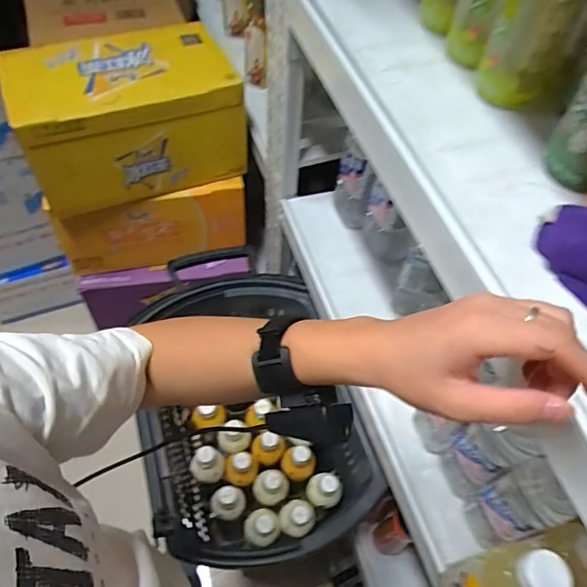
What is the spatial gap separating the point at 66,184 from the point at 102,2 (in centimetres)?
43.7

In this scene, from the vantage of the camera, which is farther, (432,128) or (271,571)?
(271,571)

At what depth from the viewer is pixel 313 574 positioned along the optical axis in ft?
4.325

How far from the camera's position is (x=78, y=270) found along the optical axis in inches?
45.50

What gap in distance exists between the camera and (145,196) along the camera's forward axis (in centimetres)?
102.8

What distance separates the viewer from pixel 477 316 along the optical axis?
0.880 feet

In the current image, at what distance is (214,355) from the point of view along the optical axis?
0.389 m

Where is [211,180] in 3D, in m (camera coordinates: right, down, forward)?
(-0.172, -0.236, 1.060)

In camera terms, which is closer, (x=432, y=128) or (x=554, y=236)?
(x=554, y=236)

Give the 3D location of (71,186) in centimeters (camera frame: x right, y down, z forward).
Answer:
(-41.8, -19.9, 95.1)

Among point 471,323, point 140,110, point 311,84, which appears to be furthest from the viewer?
point 311,84

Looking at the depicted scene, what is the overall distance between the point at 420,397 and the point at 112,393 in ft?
0.738

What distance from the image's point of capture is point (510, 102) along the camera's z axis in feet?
1.634

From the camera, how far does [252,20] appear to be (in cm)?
105.1

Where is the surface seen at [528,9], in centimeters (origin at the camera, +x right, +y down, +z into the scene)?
(20.5, -24.7, 44.2)

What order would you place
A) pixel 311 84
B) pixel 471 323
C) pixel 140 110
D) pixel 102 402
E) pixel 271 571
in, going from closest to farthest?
pixel 471 323, pixel 102 402, pixel 140 110, pixel 311 84, pixel 271 571

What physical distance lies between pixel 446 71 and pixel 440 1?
0.088m

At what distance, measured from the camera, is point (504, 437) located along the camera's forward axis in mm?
528

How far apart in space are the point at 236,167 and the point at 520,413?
899mm

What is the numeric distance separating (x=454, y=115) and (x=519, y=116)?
65 mm

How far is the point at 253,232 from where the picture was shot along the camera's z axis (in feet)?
4.618

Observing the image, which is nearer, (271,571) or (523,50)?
(523,50)

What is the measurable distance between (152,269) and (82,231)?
174 mm
